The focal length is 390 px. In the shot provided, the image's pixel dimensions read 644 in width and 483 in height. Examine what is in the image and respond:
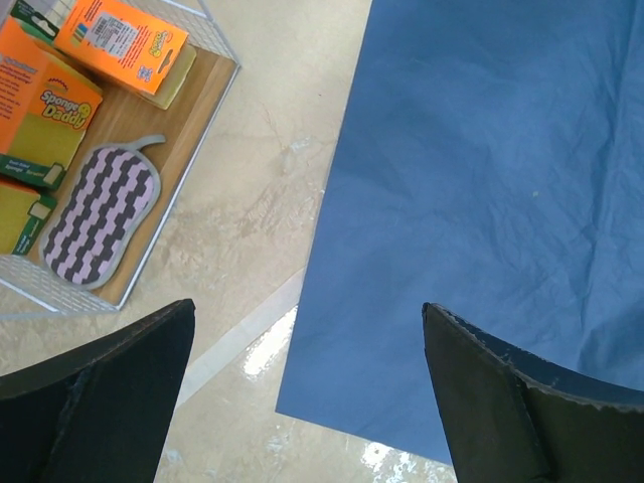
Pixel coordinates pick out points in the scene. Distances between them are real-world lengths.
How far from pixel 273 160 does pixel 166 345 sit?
32.2cm

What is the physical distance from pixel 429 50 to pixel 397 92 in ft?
0.185

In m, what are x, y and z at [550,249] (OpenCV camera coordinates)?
(0.215, 0.004, 0.377)

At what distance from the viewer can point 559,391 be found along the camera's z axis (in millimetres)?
68

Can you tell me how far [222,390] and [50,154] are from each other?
300 millimetres

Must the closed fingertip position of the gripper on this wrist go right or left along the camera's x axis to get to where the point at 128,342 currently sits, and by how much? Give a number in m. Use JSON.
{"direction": "left", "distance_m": 0.043}

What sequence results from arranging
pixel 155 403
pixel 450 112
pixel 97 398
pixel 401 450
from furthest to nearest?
pixel 450 112, pixel 401 450, pixel 155 403, pixel 97 398

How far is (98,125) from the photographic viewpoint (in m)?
0.430

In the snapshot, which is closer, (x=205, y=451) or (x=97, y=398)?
(x=97, y=398)

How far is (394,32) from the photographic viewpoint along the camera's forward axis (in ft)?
1.379

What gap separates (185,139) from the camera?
418 mm

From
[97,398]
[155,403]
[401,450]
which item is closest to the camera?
[97,398]

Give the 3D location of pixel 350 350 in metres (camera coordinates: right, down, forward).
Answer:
(0.022, 0.104, 0.386)

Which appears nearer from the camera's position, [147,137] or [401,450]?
[401,450]

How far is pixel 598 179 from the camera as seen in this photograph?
15.03 inches

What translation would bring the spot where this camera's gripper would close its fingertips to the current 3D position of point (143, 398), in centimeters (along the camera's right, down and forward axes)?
(-4.2, 1.7, -4.3)

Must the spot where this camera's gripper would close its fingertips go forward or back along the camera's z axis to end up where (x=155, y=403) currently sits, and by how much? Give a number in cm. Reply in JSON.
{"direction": "back", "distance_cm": 3.5}

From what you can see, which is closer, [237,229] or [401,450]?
[401,450]

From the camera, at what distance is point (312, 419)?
38.3 centimetres

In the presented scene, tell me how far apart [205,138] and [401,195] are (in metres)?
0.223

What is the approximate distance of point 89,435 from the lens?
3.21 inches

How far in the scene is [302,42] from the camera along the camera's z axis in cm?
43.1

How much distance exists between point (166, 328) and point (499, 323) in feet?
1.100

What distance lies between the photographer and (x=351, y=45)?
0.424m

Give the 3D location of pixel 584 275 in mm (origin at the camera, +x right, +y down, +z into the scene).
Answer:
(245, 29, 372)

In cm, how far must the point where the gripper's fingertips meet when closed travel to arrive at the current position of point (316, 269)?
25.0
